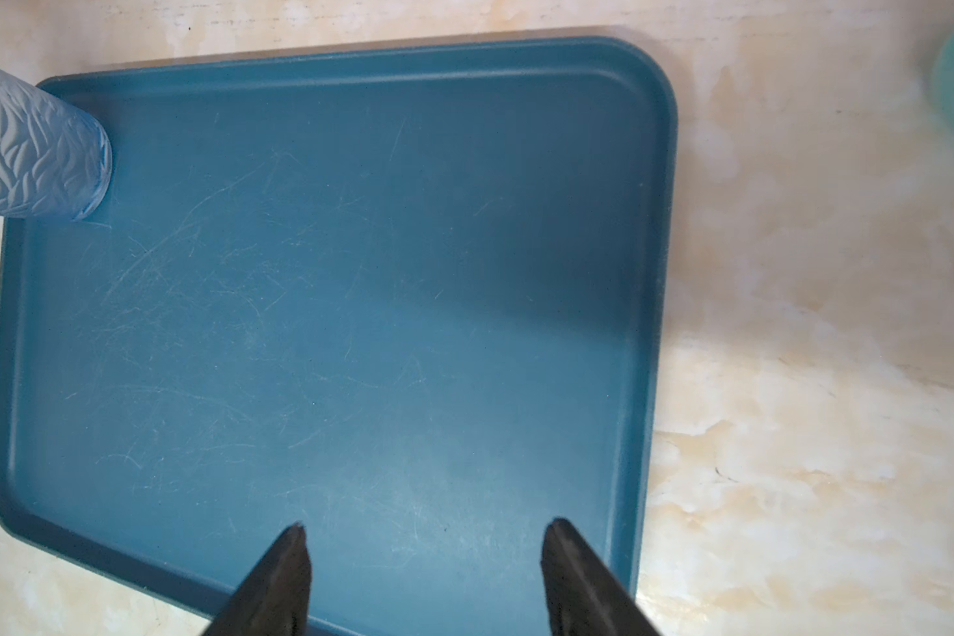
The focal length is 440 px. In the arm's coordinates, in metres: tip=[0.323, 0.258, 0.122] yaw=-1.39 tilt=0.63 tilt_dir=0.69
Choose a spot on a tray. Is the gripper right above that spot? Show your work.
Tray: at (336, 330)
Spot straight below the gripper: (500, 437)
Error right in the picture ≈ -0.079 m
Error up in the picture ≈ 0.044 m
Picture right, in the arm's axes = (cos(yaw), sin(yaw)) = (cos(-1.39), sin(-1.39)) = (0.180, -0.984)
Picture up, in the arm's axes = (-sin(yaw), cos(yaw)) = (0.984, 0.180)
Move = error right * picture right + error up * picture up = -0.079 * (0.180, -0.984) + 0.044 * (0.984, 0.180) = (0.029, 0.086) m
Target = tip + move = (0.323, 0.258) + (0.029, 0.086) = (0.352, 0.344) m
Length of the move = sqrt(0.029^2 + 0.086^2) = 0.091 m
Lined up (within 0.02 m)? 0.091 >= 0.02, so no
